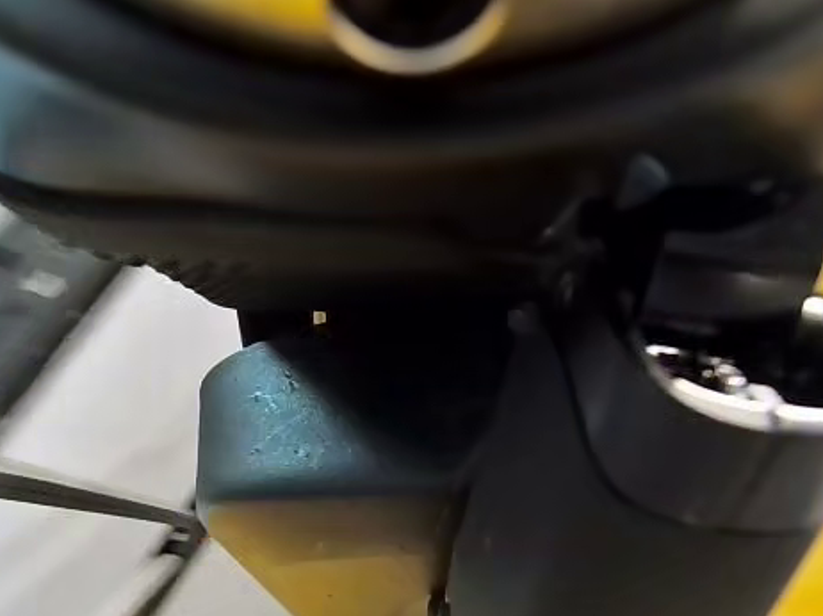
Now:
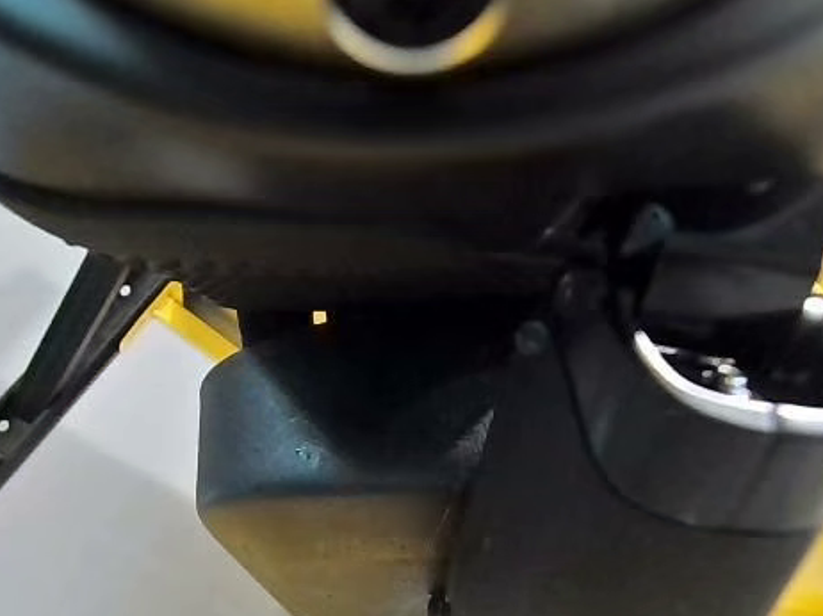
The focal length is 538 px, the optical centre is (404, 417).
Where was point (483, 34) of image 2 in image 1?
on the gripper
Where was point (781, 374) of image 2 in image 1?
on the gripper
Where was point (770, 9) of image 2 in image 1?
on the gripper
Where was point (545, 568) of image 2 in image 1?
on the gripper
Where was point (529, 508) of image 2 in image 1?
on the gripper
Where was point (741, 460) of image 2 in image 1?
on the gripper
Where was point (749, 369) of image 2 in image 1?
on the gripper
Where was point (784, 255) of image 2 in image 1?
on the gripper
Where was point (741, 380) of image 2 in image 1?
on the gripper
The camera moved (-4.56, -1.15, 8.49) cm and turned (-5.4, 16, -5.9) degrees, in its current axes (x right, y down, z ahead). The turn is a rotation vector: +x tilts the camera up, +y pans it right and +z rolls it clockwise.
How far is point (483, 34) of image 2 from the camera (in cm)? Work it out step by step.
In image 1: it moves with the camera, so can't triangulate
Depth: about 4.5 cm
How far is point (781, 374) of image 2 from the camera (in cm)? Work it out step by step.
In image 1: it moves with the camera, so can't triangulate
Depth: about 6.1 cm
